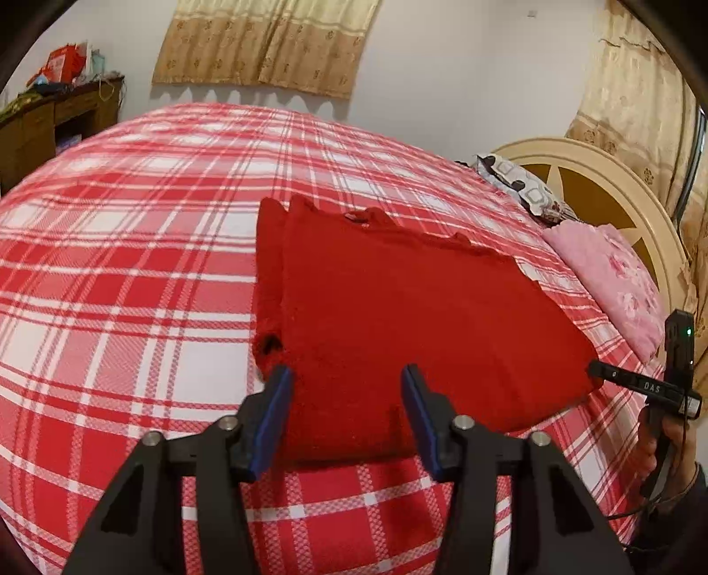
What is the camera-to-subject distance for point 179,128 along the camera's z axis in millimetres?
464

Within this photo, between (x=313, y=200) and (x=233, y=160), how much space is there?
0.176 metres

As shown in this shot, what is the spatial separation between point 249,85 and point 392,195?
5.696 feet

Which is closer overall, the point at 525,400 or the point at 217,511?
the point at 217,511

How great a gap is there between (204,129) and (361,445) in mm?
702

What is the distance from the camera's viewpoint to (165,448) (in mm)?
61

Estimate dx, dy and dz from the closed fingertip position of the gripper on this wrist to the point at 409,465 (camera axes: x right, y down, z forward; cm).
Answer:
(3.7, 6.1, 0.4)

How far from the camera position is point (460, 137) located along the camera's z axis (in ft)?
5.870

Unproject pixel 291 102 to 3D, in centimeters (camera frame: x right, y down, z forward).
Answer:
(-40.2, -146.2, 156.5)

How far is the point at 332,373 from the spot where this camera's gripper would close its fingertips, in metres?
0.008

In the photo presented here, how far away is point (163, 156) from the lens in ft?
1.059

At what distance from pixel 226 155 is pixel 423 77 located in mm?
2029

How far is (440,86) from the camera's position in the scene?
1.555 m

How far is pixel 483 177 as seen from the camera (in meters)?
1.147

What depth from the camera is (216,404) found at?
129 mm

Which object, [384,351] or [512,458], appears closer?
[512,458]

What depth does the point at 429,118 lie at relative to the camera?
176.5cm

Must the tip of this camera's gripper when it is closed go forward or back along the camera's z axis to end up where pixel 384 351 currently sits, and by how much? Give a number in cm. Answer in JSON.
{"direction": "forward", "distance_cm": 2.7}

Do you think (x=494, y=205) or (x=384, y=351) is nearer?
(x=384, y=351)

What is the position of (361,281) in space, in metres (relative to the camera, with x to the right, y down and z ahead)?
(0.011, -0.014, 0.193)

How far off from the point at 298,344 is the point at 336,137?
2.612ft

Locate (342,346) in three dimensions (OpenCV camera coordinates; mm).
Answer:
(-2, 25, 147)

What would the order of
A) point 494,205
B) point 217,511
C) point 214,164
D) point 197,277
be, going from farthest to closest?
point 494,205 → point 214,164 → point 197,277 → point 217,511

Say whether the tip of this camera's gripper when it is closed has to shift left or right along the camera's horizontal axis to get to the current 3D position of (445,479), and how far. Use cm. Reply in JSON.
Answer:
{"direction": "right", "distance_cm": 2.9}

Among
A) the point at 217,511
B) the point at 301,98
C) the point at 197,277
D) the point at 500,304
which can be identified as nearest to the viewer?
the point at 217,511

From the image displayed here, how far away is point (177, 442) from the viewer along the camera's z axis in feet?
0.215

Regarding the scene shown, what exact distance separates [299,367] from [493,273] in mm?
297
